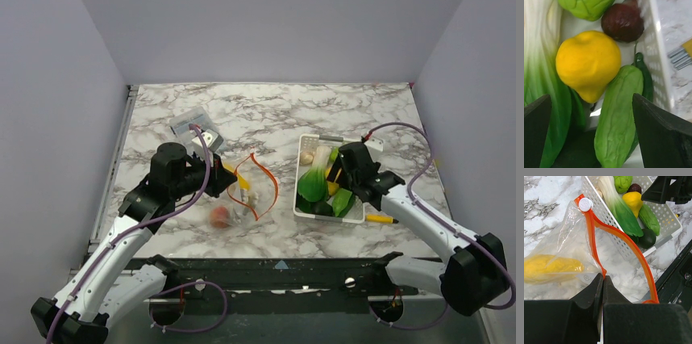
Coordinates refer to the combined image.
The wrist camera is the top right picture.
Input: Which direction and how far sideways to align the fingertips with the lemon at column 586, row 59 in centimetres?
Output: 0.5 cm to the left.
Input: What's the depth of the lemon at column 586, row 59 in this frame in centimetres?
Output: 17.1 cm.
